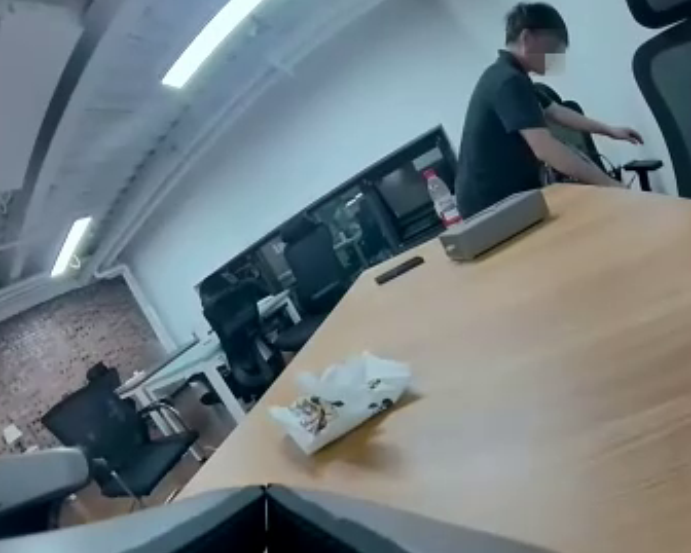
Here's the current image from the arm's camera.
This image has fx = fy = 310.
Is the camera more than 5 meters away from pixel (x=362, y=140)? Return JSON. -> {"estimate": false}
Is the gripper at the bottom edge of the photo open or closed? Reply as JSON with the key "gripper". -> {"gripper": "closed"}
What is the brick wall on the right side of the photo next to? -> The brick wall is actually on the left side of the photo, near a black office chair.
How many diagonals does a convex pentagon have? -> A convex pentagon has five diagonals.
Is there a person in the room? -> Yes, there is.
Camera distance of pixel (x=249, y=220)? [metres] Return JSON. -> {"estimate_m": 3.55}
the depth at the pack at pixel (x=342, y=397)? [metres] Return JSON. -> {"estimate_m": 0.33}
